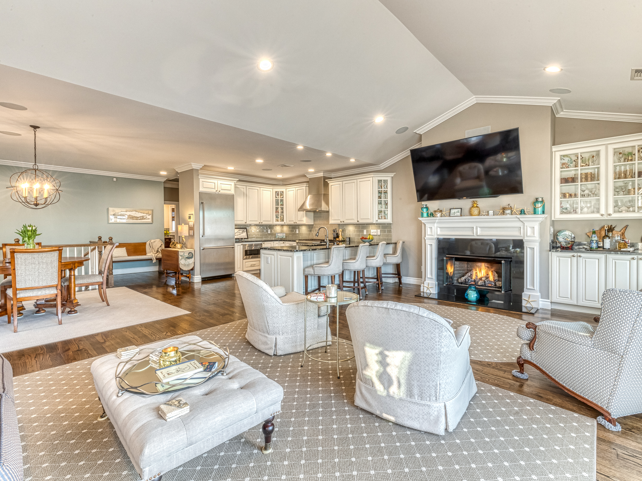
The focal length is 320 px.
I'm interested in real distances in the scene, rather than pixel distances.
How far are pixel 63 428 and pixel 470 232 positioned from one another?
17.8ft

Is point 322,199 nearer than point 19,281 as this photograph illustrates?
No

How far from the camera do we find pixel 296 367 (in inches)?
112

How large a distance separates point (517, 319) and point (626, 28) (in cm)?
329

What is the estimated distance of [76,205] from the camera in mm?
8103

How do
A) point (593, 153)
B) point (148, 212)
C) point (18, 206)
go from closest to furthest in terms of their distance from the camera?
point (593, 153)
point (18, 206)
point (148, 212)

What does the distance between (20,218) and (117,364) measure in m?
7.88

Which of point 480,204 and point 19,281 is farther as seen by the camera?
point 480,204

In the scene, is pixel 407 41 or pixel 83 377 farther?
pixel 407 41

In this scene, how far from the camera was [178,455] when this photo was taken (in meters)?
1.40

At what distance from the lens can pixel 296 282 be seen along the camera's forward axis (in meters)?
5.13

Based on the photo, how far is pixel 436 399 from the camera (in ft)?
6.13

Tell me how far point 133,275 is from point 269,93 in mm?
7122

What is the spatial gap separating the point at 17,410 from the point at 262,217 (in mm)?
7350

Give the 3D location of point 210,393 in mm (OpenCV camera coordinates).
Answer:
(-578, 807, 1680)

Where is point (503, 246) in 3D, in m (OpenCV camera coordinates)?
(2.94, 0.10, 4.96)

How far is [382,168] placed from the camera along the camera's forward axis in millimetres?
7569

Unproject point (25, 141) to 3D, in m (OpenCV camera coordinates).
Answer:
(-5.05, -1.70, 5.58)

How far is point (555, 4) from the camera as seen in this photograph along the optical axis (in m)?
2.49

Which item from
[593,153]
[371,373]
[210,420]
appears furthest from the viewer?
[593,153]

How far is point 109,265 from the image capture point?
6.57m

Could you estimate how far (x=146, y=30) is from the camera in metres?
2.89

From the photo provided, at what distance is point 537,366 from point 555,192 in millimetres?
3424
